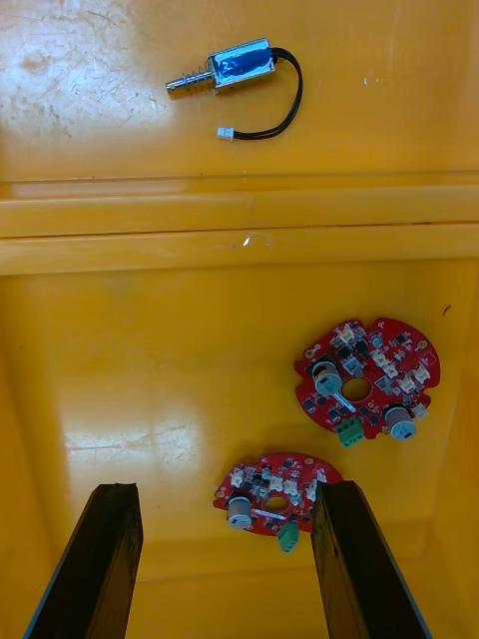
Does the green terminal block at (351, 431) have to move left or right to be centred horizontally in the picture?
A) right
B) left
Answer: B
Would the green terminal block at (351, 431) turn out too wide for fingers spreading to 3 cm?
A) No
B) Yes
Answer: A
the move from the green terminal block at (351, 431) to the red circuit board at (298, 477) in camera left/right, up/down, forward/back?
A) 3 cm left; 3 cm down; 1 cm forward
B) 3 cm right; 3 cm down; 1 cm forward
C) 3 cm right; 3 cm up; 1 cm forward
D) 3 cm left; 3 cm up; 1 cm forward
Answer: A
